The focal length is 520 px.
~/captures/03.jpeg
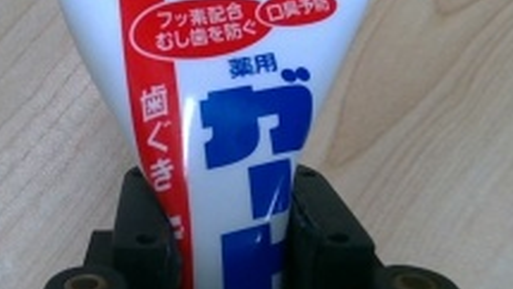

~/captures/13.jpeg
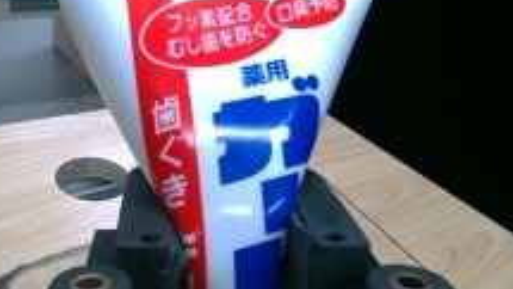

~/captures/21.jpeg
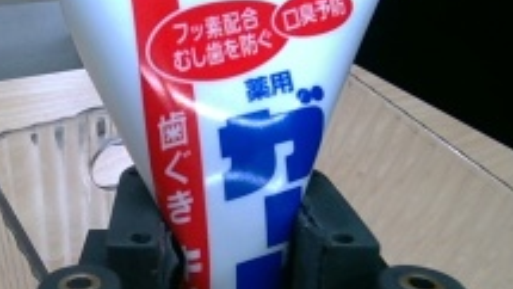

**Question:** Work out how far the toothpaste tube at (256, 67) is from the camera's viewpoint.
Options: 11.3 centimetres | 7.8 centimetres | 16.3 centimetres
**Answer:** 7.8 centimetres

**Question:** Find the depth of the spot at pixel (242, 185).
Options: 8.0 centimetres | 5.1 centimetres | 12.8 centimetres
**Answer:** 8.0 centimetres

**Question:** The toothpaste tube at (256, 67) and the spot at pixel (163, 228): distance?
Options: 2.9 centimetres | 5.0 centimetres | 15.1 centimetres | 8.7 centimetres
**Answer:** 2.9 centimetres

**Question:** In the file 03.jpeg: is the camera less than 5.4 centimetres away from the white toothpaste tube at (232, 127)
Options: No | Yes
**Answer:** No

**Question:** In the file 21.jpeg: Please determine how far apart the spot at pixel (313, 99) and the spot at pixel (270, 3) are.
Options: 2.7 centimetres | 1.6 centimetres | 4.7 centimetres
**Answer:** 1.6 centimetres

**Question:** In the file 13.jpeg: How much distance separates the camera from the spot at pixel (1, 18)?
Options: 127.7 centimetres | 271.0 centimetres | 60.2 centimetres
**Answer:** 127.7 centimetres

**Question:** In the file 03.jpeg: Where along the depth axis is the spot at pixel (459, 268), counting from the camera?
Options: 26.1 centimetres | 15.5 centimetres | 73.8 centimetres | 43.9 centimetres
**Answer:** 15.5 centimetres

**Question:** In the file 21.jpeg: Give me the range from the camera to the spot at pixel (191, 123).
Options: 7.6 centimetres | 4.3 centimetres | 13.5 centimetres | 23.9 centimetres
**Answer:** 7.6 centimetres

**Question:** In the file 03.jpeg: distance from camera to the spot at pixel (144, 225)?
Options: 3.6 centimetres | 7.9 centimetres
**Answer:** 7.9 centimetres

